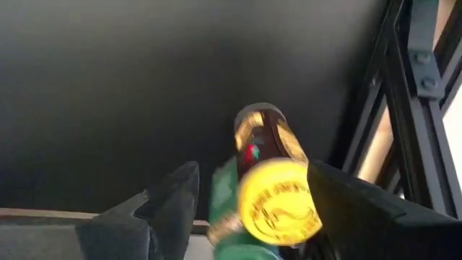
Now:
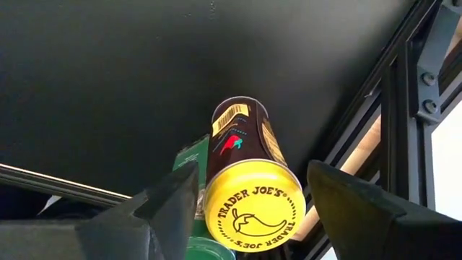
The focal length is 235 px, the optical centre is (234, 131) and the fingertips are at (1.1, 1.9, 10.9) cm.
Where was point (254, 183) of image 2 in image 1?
[276, 182]
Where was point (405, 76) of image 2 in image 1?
[399, 59]
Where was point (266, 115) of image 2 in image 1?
[282, 116]
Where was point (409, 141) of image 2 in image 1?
[416, 126]
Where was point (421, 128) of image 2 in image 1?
[428, 106]
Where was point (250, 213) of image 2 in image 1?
[280, 212]
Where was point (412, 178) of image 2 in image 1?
[428, 166]
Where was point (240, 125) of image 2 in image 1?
[256, 130]
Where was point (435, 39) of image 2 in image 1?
[418, 19]
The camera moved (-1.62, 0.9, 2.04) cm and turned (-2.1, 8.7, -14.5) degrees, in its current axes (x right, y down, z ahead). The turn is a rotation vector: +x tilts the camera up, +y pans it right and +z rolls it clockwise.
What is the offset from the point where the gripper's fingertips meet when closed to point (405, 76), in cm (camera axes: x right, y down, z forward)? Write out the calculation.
Same point in image 1: (399, 59)
Lens distortion: small
Corrected for the turn = (399, 59) rotated by (2.1, -8.7, 14.5) degrees = (364, 93)
Shift in x = 364 − 405 = -41 px
Pixels from centre = 364 − 234 = 130 px
Depth = (focal length × move right − pixels from centre × move ahead) / shift = (235 × (-1.62) − 130 × 2.04) / (-41) = (-380.7 − 265.2) / (-41) = -645.9 / (-41) = 15.8 cm
Right of the camera ≈ 11.7 cm
Down from the camera ≈ -3.7 cm
Offset = (right, down, depth) − fingertips = (11.7, -3.7, 15.8) − (1.1, 1.9, 10.9) = (10.6, -5.6, 4.9) cm
Between the fingers? no
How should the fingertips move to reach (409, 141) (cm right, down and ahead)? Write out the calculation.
Same point in image 1: (416, 126)
Lens distortion: small
Corrected for the turn = (416, 126) rotated by (2.1, -8.7, 14.5) degrees = (362, 155)
Shift in x = 362 − 409 = -47 px
Pixels from centre = 362 − 234 = 128 px
Depth = (focal length × move right − pixels from centre × move ahead) / shift = (235 × (-1.62) − 128 × 2.04) / (-47) = (-380.7 − 261.12) / (-47) = -641.82 / (-47) = 13.7 cm
Right of the camera ≈ 10.4 cm
Down from the camera ≈ 0.6 cm
Offset = (right, down, depth) − fingertips = (10.4, 0.6, 13.7) − (1.1, 1.9, 10.9) = (9.3, -1.3, 2.8) cm
Between the fingers? no
